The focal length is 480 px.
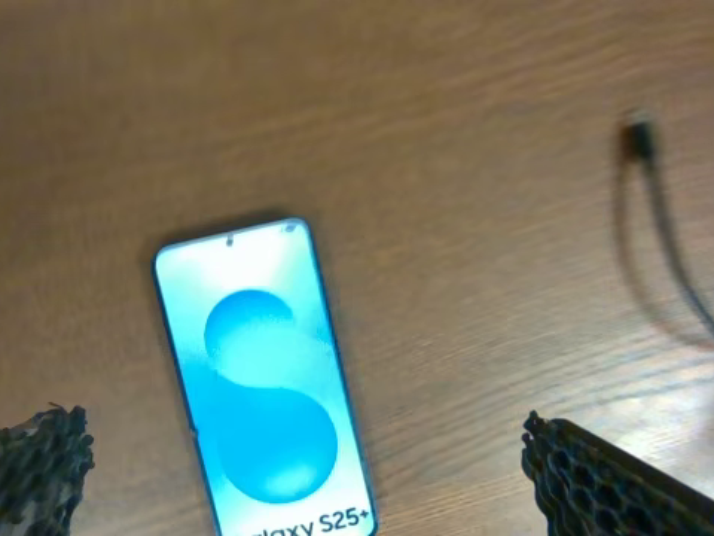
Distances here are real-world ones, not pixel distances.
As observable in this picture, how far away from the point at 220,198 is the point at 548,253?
16.3 centimetres

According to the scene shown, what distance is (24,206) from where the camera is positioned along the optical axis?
0.213m

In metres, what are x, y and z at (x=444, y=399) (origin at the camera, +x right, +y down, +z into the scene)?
(0.042, 0.065, 0.243)

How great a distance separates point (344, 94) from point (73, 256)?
0.150 m

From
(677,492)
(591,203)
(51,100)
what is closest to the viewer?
(677,492)

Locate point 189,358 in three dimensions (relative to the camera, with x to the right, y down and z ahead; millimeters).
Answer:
(-78, 42, 218)

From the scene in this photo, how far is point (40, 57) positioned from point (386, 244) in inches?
7.28

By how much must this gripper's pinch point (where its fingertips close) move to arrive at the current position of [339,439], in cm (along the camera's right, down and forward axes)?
(0.0, 4.7, 13.4)

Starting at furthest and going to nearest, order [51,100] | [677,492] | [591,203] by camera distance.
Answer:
[591,203] > [51,100] > [677,492]

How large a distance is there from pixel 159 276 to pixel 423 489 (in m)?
0.165

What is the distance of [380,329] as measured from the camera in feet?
0.779

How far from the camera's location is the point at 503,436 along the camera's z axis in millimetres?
247

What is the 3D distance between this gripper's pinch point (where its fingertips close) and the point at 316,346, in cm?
13.1

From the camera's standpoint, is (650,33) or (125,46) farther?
(650,33)

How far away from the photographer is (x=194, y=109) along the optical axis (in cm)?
22.3

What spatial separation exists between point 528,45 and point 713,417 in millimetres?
212

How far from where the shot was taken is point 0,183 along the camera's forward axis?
0.212 m

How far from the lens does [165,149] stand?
222 mm

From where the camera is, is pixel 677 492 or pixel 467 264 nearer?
pixel 677 492

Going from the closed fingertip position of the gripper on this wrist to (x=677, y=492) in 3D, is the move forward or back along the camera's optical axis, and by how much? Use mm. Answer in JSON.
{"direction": "back", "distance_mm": 24}

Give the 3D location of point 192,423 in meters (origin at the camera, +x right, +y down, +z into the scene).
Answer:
(-0.077, 0.073, 0.220)

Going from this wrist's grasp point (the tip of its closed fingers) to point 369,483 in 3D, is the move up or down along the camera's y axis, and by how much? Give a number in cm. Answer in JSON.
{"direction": "down", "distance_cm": 7.0}

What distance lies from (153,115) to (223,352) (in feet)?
0.381

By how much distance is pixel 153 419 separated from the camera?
0.733 feet

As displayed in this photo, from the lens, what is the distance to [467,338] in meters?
0.244

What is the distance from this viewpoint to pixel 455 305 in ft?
0.795
